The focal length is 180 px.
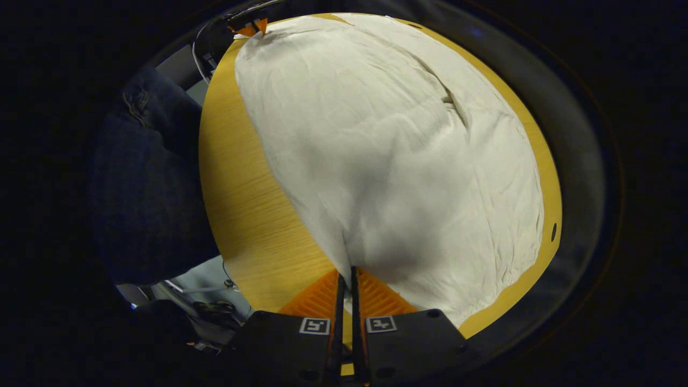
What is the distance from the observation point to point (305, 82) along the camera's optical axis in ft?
0.489

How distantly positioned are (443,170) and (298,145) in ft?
0.470

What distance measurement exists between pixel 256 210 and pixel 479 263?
25.8cm

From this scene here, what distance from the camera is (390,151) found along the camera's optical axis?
149mm

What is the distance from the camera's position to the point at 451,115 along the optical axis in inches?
6.33

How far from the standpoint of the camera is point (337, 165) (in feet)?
0.481

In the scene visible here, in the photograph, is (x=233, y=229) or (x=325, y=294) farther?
(x=233, y=229)

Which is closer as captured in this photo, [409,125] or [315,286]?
[315,286]

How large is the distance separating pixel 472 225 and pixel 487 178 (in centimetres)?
6.9

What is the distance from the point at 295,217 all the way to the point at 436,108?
205 mm

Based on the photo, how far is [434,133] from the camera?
154mm

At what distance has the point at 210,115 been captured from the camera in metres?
0.147

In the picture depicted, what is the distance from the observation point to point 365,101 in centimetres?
15.1

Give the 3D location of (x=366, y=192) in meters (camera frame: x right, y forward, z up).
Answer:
(0.019, 0.147, 0.005)

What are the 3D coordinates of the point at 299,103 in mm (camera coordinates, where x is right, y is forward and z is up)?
(-46, 147, 108)

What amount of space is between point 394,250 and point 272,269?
11.9 cm

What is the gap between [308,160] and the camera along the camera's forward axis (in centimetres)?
14.7

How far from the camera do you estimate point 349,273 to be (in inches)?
5.31

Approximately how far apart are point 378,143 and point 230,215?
0.165 m

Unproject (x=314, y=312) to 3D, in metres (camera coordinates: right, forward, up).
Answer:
(-0.017, 0.075, -0.072)

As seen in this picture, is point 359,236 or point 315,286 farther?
point 359,236
